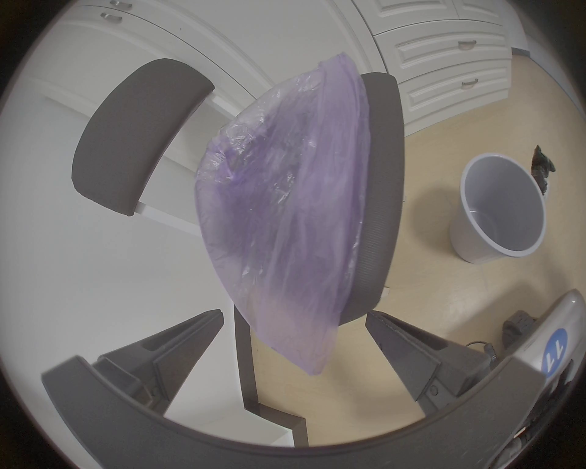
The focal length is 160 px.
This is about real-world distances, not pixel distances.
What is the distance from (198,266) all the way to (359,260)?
2.500 ft

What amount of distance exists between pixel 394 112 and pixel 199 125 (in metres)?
0.553

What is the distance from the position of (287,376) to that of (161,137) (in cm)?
90.9

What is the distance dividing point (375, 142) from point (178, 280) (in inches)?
30.71

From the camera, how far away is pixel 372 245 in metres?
0.122

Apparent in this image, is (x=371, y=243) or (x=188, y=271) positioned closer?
(x=371, y=243)

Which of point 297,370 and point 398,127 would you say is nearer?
point 398,127

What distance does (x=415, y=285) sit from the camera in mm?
399

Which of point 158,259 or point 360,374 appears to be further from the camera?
point 158,259

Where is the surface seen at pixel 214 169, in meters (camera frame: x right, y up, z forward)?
(-0.143, 0.121, 0.260)

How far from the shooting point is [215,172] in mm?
259

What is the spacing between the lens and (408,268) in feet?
1.406

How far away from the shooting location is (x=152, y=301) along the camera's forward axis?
453 millimetres

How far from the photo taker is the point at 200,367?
1.558 ft

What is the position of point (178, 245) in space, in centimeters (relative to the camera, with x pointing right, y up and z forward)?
(-52.6, -4.5, 63.0)

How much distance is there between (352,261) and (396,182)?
0.088m

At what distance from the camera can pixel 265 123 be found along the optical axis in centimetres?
23.8

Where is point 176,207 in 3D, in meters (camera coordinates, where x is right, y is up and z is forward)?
(-0.529, 0.125, 0.616)

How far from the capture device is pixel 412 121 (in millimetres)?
466

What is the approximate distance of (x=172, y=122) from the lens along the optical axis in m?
0.249

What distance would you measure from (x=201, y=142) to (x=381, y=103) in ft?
1.896

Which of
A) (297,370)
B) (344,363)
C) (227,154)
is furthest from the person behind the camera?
(297,370)

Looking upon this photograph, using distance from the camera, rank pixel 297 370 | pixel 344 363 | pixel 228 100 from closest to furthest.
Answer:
pixel 228 100 < pixel 344 363 < pixel 297 370
